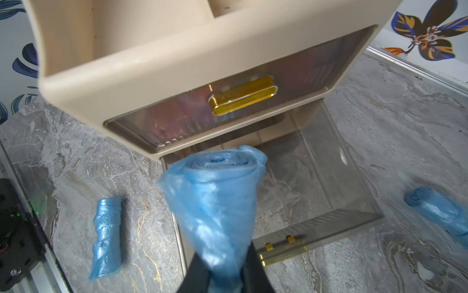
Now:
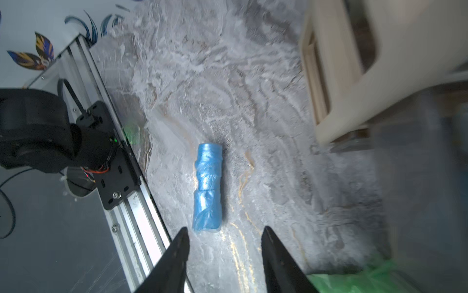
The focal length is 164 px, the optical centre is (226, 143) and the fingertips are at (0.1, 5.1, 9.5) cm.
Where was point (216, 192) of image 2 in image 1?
[113, 239]
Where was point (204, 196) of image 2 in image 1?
[100, 245]
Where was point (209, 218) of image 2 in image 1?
[104, 265]
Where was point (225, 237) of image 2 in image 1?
[127, 278]
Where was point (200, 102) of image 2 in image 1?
[104, 163]
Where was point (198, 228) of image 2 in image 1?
[92, 277]
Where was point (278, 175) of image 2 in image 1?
[167, 211]
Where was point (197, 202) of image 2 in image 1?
[94, 252]
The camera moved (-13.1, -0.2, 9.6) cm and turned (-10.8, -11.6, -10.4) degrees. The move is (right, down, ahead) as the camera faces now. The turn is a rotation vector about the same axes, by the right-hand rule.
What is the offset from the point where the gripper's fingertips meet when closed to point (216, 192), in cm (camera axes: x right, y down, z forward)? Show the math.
In image 1: (113, 239)
Lens distortion: small
Corrected for the turn = (113, 239) rotated by (10.8, 11.6, 10.4) degrees = (152, 179)
Shift in x = 152 − 216 = -64 px
Pixels from centre = 152 − 226 = -74 px
Depth = (focal length × move right − pixels from centre × move ahead) / shift = (164 × (-13.1) − (-74) × 9.6) / (-64) = (-2148.4 − (-710.4)) / (-64) = -1438 / (-64) = 22.5 cm
Right of the camera ≈ -1.4 cm
Down from the camera ≈ 6.2 cm
Offset = (right, down, depth) − fingertips = (-1.4, 6.2, 22.5) − (0.1, 5.1, 9.5) = (-1.5, 1.1, 13.0) cm
Between the fingers? no
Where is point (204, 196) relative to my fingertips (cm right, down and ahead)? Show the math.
In image 1: (100, 245)
Lens distortion: small
Corrected for the turn = (100, 245) rotated by (10.8, 11.6, 10.4) degrees = (143, 181)
Shift in x = 143 − 204 = -61 px
Pixels from centre = 143 − 226 = -83 px
Depth = (focal length × move right − pixels from centre × move ahead) / shift = (164 × (-13.1) − (-83) × 9.6) / (-61) = (-2148.4 − (-796.8)) / (-61) = -1351.6 / (-61) = 22.2 cm
Right of the camera ≈ -3.0 cm
Down from the camera ≈ 6.6 cm
Offset = (right, down, depth) − fingertips = (-3.0, 6.6, 22.2) − (0.1, 5.1, 9.5) = (-3.1, 1.5, 12.7) cm
Between the fingers? no
